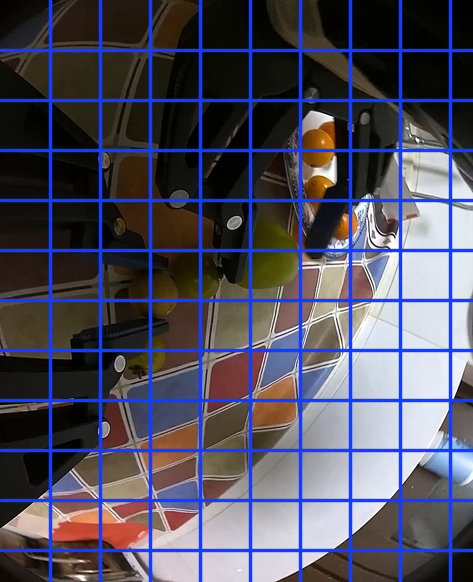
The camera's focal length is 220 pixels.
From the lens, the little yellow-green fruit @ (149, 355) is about 11.4 centimeters away.
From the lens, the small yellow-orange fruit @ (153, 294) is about 11.1 centimeters away.
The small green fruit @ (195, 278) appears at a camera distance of 12.8 centimeters.
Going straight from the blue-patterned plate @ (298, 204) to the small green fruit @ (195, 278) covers 10.9 centimeters.
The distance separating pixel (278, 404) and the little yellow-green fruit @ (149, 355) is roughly 23.1 centimeters.
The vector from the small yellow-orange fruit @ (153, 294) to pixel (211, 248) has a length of 5.7 centimeters.
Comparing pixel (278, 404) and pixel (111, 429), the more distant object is pixel (278, 404).
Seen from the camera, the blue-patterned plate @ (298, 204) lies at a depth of 16.7 centimeters.
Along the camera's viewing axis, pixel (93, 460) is 14.1 centimeters out.
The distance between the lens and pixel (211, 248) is 15.0 centimeters.
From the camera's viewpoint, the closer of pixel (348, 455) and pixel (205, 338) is pixel (205, 338).
